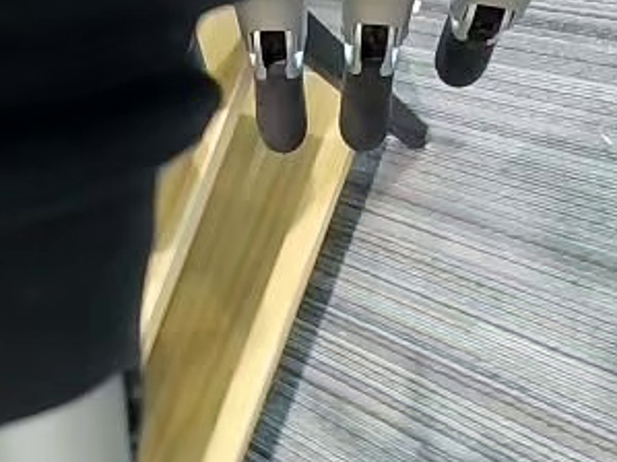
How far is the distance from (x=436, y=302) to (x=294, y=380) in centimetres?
17.1

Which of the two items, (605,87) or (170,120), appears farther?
(605,87)

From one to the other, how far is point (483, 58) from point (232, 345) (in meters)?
0.46

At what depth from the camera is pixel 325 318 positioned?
65.0cm

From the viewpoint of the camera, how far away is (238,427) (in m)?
0.58

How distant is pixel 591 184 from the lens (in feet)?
1.76

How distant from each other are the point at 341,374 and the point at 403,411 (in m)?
0.07

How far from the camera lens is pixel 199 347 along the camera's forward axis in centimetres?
59.9

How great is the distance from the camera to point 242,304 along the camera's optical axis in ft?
1.92

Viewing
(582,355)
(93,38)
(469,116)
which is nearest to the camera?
(93,38)

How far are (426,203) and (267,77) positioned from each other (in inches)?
18.77

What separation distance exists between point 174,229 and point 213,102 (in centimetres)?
36.5

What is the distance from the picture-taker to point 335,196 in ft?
1.85

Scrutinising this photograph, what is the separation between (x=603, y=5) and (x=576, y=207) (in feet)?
0.62

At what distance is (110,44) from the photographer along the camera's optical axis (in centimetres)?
4.8

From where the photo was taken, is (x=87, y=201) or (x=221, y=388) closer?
(x=87, y=201)

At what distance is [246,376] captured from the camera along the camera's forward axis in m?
0.58

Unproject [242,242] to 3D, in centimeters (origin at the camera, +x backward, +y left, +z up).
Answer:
(-59.0, 6.2, -1.0)

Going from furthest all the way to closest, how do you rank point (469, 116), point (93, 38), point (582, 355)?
point (469, 116) → point (582, 355) → point (93, 38)

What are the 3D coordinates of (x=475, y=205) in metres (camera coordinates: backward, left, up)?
(-0.586, -0.157, 0.025)

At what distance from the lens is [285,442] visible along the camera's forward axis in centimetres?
65.5

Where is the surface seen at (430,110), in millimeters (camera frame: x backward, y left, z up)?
(-618, -123, 122)

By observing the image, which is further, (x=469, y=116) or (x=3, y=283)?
(x=469, y=116)
